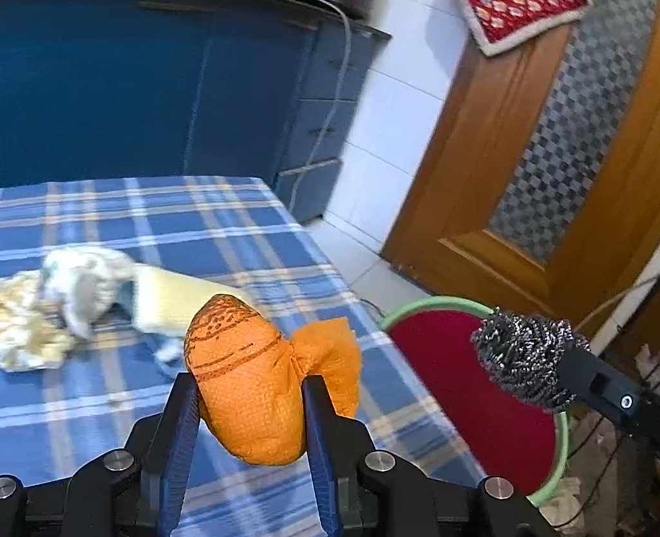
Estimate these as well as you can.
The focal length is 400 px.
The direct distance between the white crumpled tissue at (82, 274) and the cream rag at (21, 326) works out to 47 mm.
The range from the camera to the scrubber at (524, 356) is 164 mm.
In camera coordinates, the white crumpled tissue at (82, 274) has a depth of 193 mm.
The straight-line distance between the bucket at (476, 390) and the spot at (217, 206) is 376 mm.
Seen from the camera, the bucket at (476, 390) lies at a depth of 460 mm.
